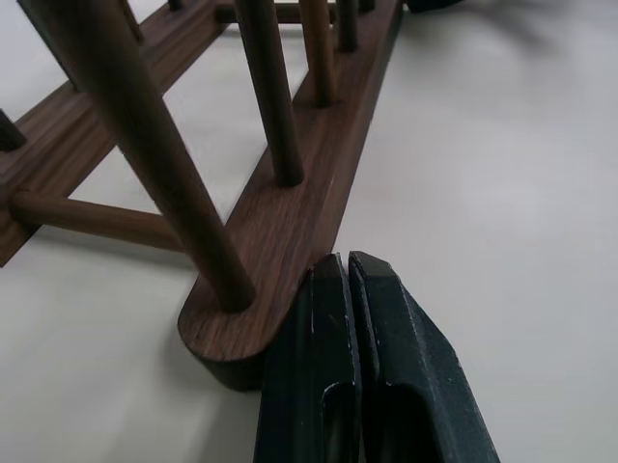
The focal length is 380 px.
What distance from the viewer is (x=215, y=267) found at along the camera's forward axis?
0.075 meters

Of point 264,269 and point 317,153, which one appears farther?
point 317,153

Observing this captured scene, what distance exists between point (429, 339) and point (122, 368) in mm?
81

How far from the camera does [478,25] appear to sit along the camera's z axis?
20.1 cm

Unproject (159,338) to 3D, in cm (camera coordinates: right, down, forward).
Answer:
(-4.1, 2.9, 10.6)

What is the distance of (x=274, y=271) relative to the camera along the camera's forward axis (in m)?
0.092

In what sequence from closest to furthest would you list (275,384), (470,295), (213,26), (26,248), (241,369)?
(275,384), (241,369), (470,295), (26,248), (213,26)

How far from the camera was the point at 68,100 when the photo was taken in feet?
0.539

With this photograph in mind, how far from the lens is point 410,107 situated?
16.2 cm

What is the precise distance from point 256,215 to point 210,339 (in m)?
0.037

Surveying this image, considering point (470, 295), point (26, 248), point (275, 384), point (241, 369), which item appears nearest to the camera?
point (275, 384)

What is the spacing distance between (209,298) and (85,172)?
10.4cm

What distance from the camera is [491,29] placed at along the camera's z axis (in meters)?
0.197

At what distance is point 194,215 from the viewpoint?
2.65 inches

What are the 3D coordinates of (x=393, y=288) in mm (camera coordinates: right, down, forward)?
(17, 11, 75)

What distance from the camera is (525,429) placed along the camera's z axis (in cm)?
8.2

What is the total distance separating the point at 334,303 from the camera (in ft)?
0.241

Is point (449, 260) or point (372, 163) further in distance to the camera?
point (372, 163)

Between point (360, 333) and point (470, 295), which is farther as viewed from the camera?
point (470, 295)

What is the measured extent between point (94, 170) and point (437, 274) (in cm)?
14.2

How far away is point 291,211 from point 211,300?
0.032 metres

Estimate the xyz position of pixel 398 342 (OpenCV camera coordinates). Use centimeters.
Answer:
(1.5, 1.8, 6.3)

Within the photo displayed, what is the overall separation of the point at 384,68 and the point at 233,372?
15.1 cm
